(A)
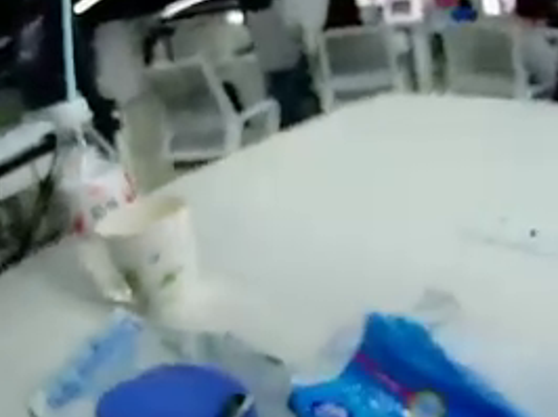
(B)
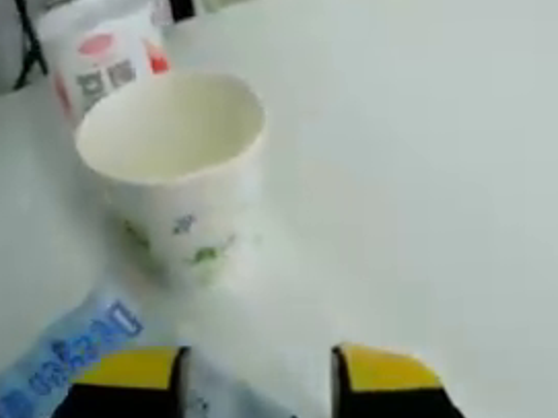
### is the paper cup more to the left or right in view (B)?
left

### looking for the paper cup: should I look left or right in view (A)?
left

